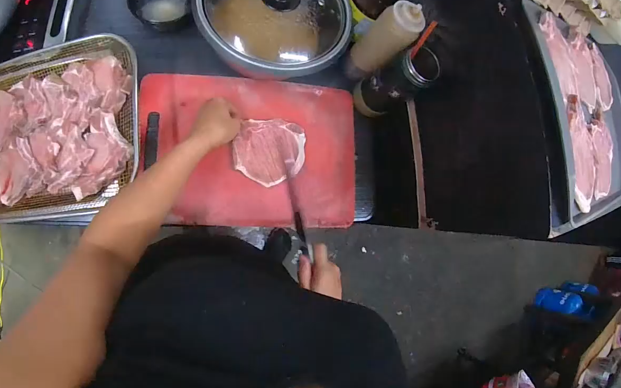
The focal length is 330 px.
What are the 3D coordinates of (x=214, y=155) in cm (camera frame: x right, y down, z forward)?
(-16.3, -6.6, 53.5)

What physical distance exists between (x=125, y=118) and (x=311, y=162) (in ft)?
1.062

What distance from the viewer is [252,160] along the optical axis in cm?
52.8

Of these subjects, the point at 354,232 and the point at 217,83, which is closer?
the point at 217,83

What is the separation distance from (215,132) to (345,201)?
277 millimetres

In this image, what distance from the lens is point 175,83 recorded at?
50.3cm

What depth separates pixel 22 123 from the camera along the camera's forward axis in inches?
14.25

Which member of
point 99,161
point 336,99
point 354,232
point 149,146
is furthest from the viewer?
point 354,232

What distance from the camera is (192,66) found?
1.866 feet

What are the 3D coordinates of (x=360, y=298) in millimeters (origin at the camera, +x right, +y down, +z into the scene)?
(252, 494, 1497)

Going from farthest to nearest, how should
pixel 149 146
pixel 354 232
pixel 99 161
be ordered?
pixel 354 232 → pixel 149 146 → pixel 99 161

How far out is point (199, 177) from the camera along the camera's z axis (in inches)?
20.57

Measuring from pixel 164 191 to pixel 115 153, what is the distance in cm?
13.3

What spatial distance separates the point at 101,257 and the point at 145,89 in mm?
351

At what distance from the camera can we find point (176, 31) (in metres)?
0.530

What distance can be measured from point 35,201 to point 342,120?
1.827ft

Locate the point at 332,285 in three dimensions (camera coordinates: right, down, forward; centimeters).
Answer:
(3.5, 13.5, 47.3)

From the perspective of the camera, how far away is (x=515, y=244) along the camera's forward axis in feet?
5.508

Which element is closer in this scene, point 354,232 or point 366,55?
point 366,55

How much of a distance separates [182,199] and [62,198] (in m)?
0.200

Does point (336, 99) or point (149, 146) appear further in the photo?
point (336, 99)

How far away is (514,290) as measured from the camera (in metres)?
1.742

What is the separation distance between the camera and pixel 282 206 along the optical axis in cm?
57.6
